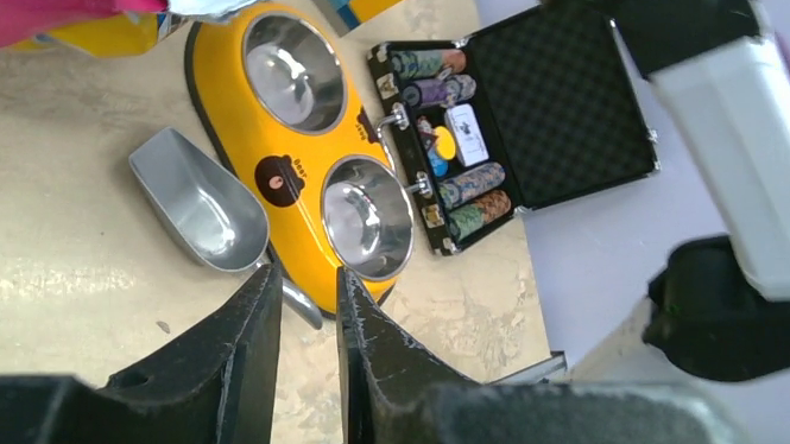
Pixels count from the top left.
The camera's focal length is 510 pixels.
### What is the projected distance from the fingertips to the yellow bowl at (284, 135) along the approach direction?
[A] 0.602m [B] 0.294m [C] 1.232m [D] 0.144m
B

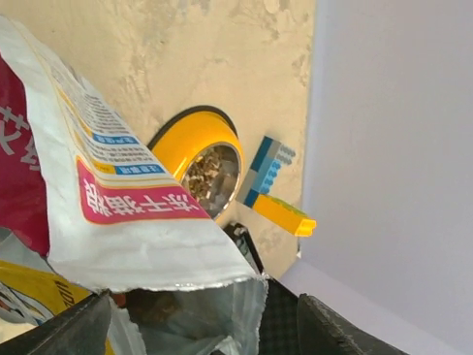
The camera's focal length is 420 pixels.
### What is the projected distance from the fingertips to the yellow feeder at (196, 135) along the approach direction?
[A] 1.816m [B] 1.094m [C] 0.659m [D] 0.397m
D

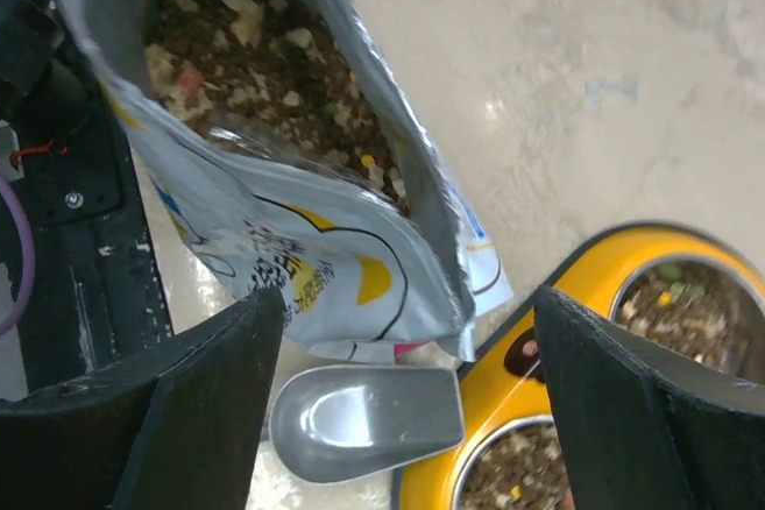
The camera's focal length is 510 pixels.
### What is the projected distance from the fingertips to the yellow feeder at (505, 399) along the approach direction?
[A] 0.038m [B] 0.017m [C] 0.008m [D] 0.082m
D

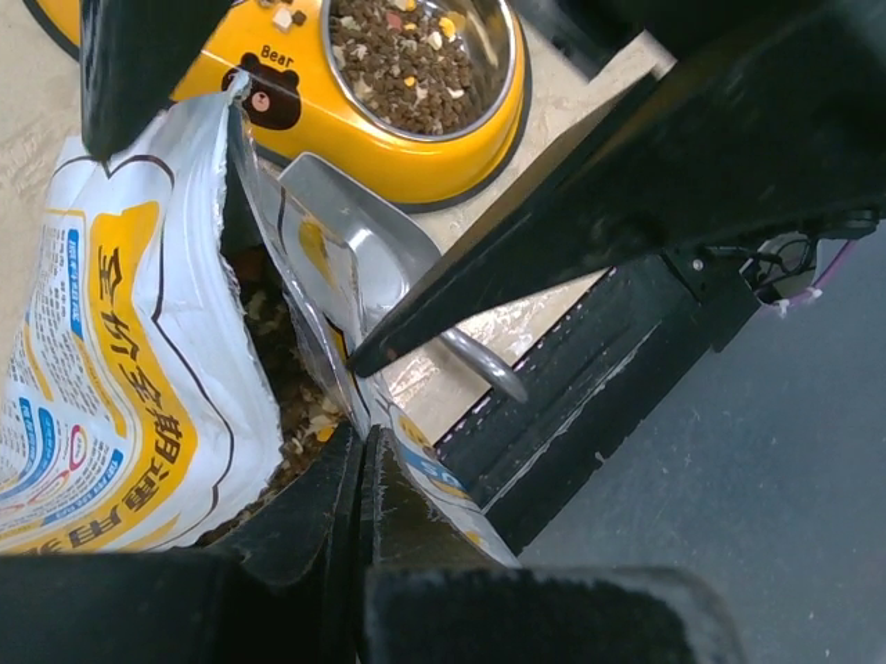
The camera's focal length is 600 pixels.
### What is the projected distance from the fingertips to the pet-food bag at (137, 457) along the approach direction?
0.015m

